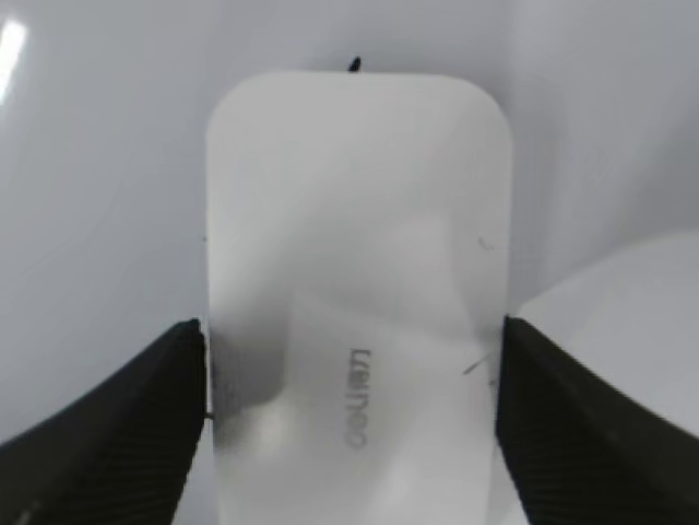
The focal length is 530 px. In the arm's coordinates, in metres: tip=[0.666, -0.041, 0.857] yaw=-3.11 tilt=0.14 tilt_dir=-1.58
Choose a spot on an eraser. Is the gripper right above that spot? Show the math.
Eraser: pixel (355, 284)
Going straight down, the gripper lands at: (346, 355)
Gap right in the image ≈ 0.002 m
Gap up in the image ≈ 0.020 m
Image right, in the arm's axes = (cos(yaw), sin(yaw)) = (cos(-3.11), sin(-3.11)) = (-1.000, -0.032)
Image up, in the arm's axes = (-sin(yaw), cos(yaw)) = (0.032, -1.000)
Move = gap right · image right + gap up · image up = 0.002 · (-1.000, -0.032) + 0.020 · (0.032, -1.000) = (-0.001, -0.020) m
Target = tip + move = (0.666, -0.041) + (-0.001, -0.020) = (0.665, -0.061) m
Distance to move = √((-0.001)² + (-0.020)²) = 0.02002 m
Lined up (within 0.02 m)? 0.02002 ≥ 0.02, so no
